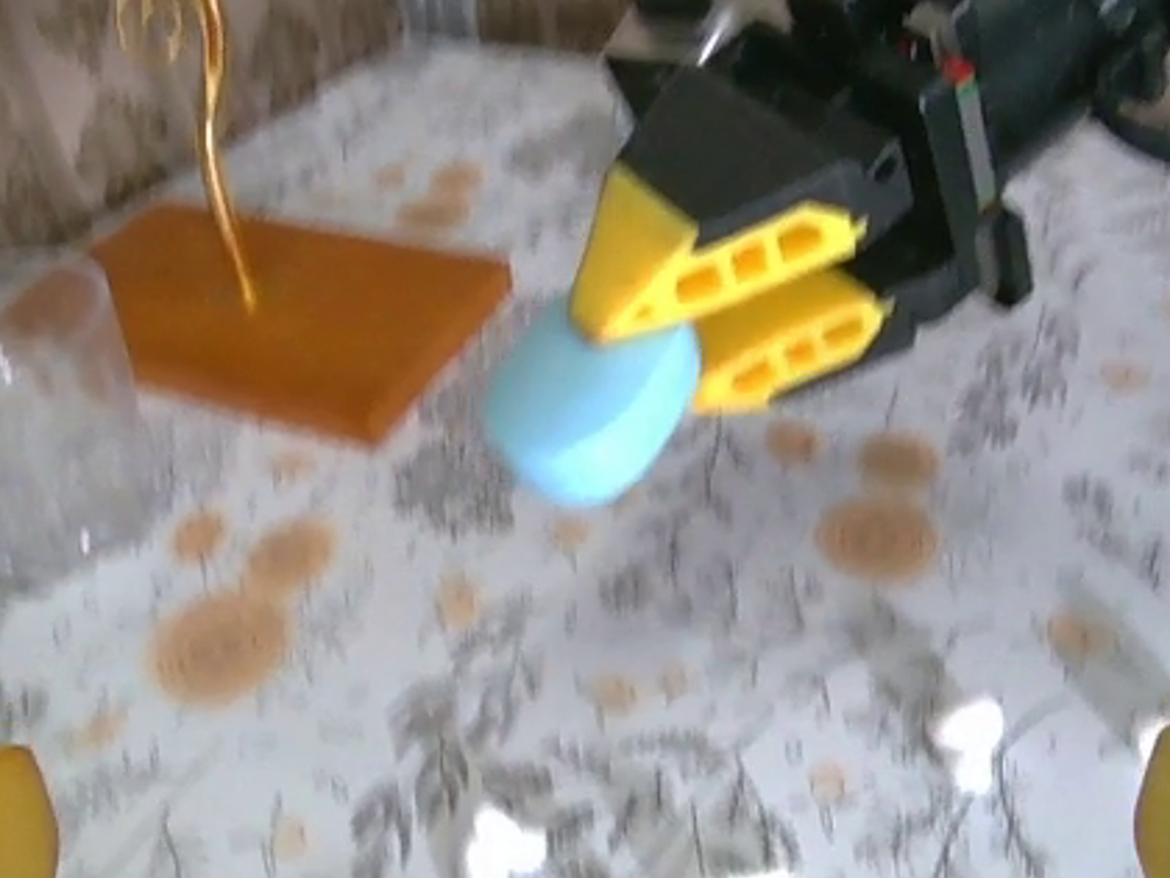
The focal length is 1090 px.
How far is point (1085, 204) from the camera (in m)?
0.526
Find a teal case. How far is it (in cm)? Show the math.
Pixel: (591, 411)
Edge pixels: (489, 385), (674, 426)
Size in pixels = sqrt((674 - 489)^2 + (426 - 385)^2) = 189 px
True size ≈ 4.5 cm
Distance = focal length * true size / size in pixels = 1090 * 4.5 / 189 = 26.0 cm
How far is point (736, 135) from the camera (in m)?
0.241
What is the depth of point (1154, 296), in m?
0.463
